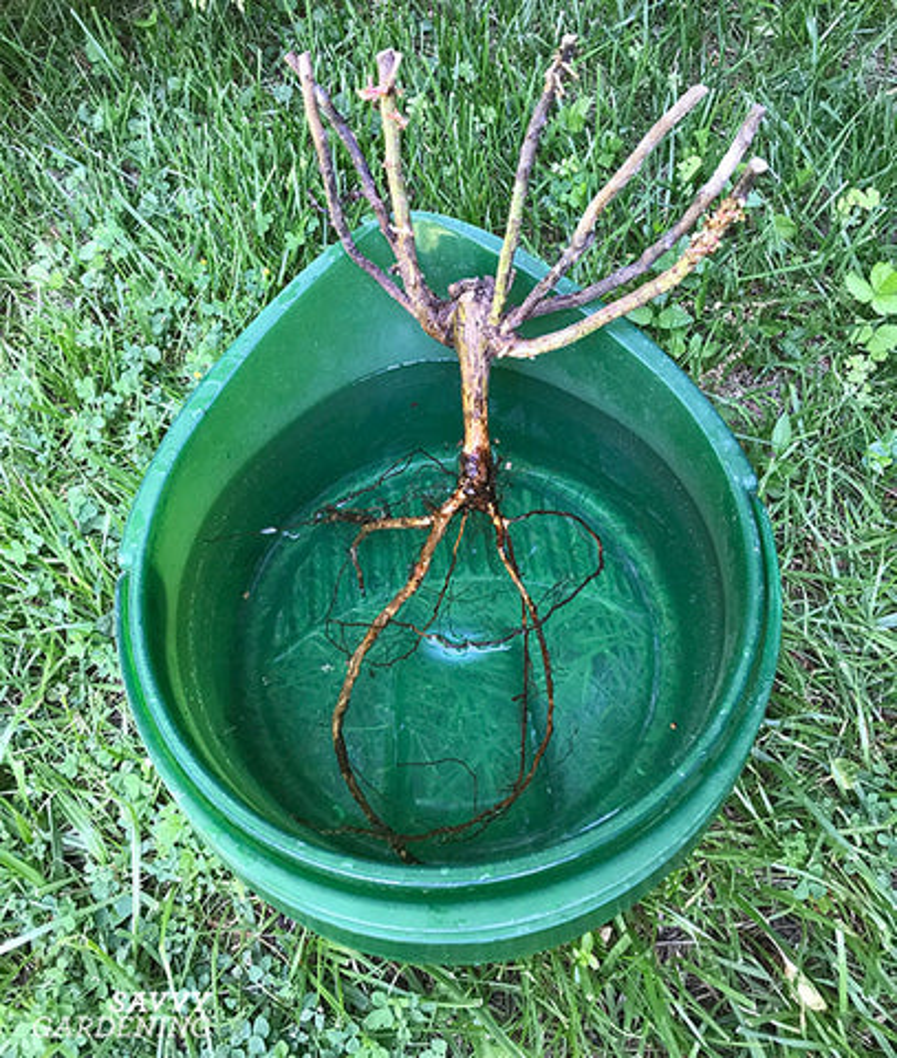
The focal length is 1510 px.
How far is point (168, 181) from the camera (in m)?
0.921
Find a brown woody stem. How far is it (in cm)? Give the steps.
Location: (525, 173)
Endpoints: (490, 322), (565, 36)
Apparent span = sqrt((565 - 490)^2 + (322 - 36)^2) = 296 px
Real span: about 11.2 cm
Depth = focal length * real span / apparent span = 1510 * 11.2 / 296 = 57.1 cm
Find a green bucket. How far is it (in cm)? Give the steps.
Location: (444, 704)
Endpoints: (265, 314), (615, 909)
Apparent span = sqrt((615 - 265)^2 + (909 - 314)^2) = 690 px
Real span: about 32.7 cm
Depth = focal length * real span / apparent span = 1510 * 32.7 / 690 = 71.6 cm
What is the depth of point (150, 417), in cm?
83.9
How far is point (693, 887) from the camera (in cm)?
71.6
